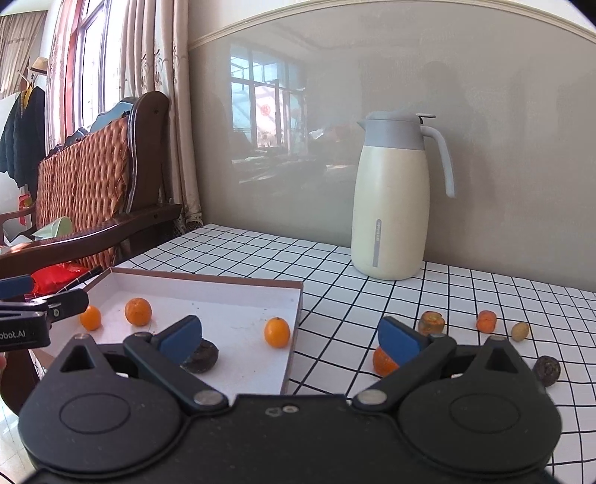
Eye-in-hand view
**Question:** Looking at this photo, would you say point x=146, y=366 is nearer to the camera than point x=240, y=287? Reply YES or NO.
**Answer:** YES

**Question:** distance from camera to point x=220, y=219, in mm? Roughly is fine. Leave out the unit.
**Answer:** 784

**Question:** Check whether point x=143, y=121 lies at a greater depth than point x=175, y=303. Reply YES or NO.
**Answer:** YES

**Question:** dist point x=240, y=287 to point x=175, y=303, in mm? Roughly is fine. Leave out the unit.
**Answer:** 109

**Question:** What depth does the camera see point x=82, y=320 at, in mm? Roughly is fine. Leave out the unit.
**Answer:** 303

